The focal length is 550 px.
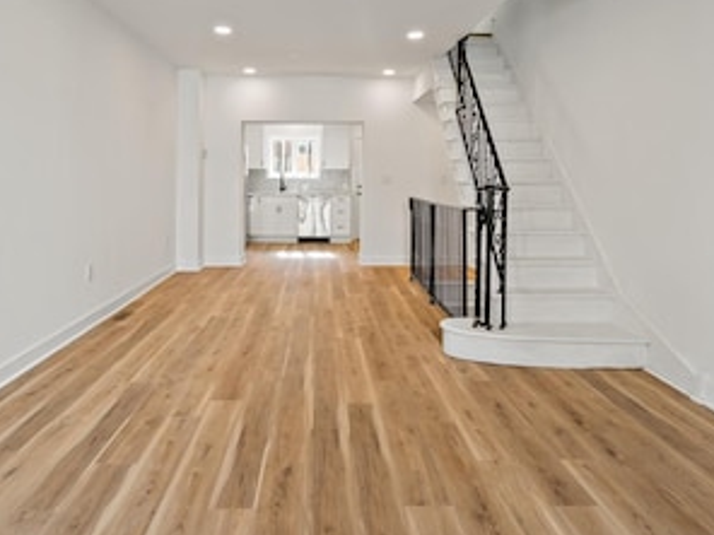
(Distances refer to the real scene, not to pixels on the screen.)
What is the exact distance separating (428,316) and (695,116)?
8.54 ft

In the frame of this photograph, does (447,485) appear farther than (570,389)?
No

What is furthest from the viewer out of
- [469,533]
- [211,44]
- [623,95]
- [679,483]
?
[211,44]

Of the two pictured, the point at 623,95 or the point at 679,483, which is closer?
the point at 679,483

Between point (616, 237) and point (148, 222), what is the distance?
430 centimetres

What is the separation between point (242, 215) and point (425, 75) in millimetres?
3061

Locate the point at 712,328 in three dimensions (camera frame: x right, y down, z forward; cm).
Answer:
(186, 28, 303)

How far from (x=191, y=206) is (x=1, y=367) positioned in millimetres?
3930

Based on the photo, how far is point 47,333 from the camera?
3582 mm

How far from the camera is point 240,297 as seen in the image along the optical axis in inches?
217

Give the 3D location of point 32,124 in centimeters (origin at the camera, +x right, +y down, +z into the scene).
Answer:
(-196, -89, 317)

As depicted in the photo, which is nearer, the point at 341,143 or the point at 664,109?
the point at 664,109

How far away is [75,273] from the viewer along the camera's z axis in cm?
396

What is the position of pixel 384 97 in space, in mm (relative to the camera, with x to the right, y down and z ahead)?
(373, -2425, 7397)

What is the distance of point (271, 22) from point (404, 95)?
11.0 feet

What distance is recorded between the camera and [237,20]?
4313mm

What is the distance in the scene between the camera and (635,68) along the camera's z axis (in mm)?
3498

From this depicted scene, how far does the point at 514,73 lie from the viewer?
5.83 meters

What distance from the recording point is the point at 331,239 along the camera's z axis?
1075 centimetres

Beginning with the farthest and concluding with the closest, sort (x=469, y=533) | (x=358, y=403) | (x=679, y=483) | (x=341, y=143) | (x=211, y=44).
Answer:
(x=341, y=143) → (x=211, y=44) → (x=358, y=403) → (x=679, y=483) → (x=469, y=533)

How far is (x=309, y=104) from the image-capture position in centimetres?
731

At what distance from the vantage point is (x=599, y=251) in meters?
4.15

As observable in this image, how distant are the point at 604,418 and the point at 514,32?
14.3 feet
